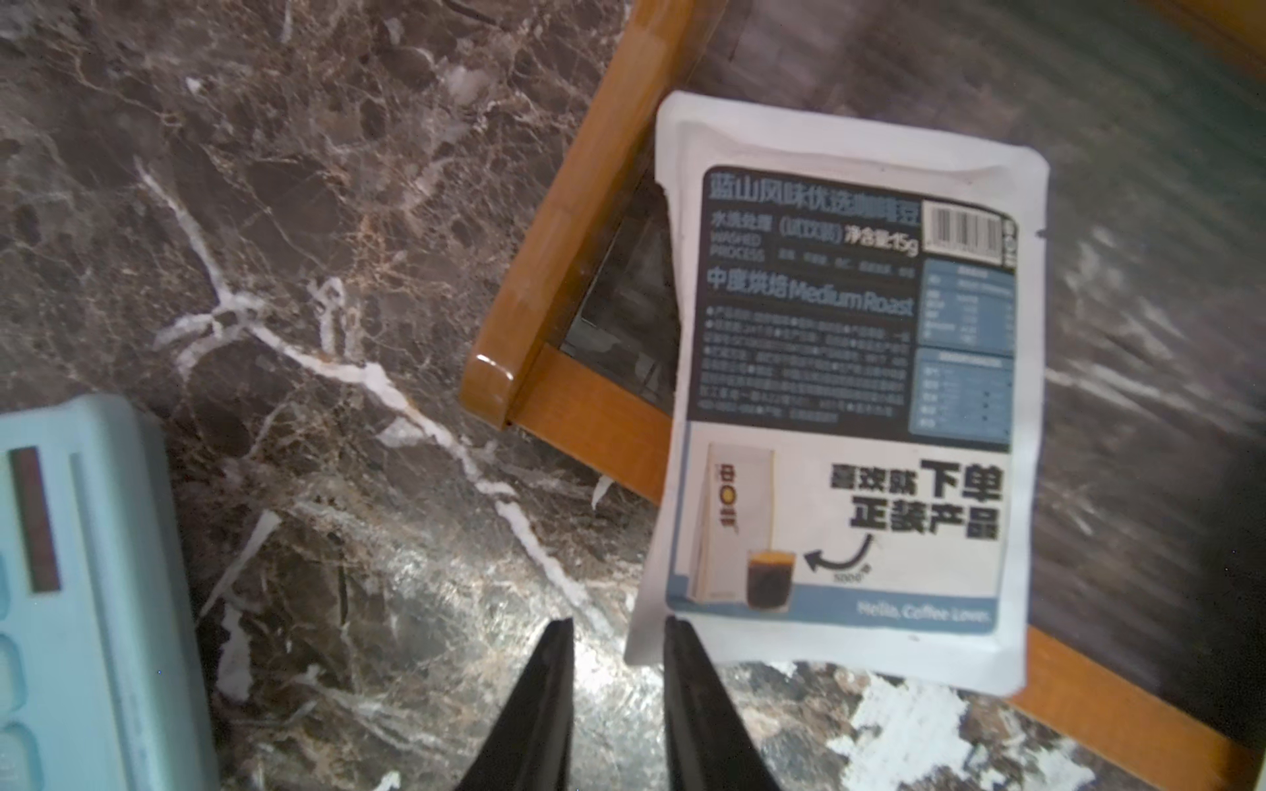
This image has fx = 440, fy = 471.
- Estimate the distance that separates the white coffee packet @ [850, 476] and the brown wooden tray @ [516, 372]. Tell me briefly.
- My estimate is 3 inches.
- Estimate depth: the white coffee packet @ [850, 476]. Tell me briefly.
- About 4 inches from the camera.
